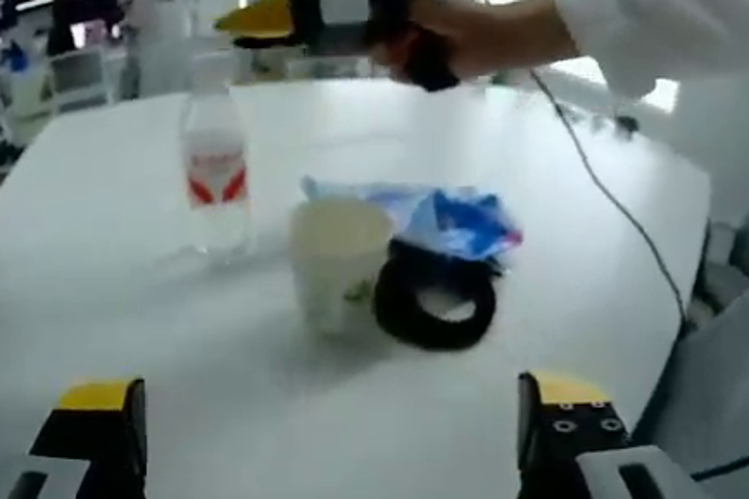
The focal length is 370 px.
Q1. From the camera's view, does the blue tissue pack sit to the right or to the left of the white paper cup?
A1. Right

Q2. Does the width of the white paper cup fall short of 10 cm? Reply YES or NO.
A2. YES

